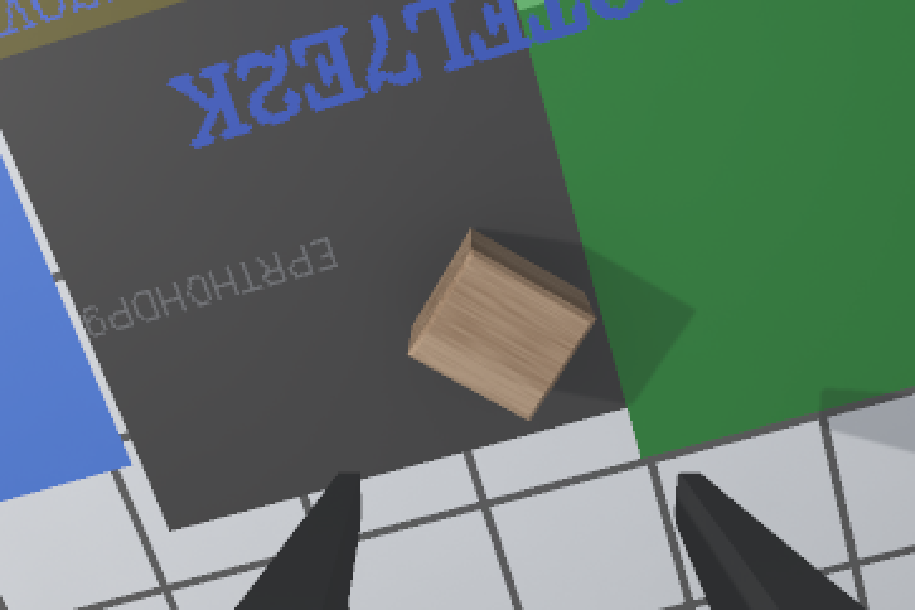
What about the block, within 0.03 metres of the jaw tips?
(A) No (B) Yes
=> (A) No
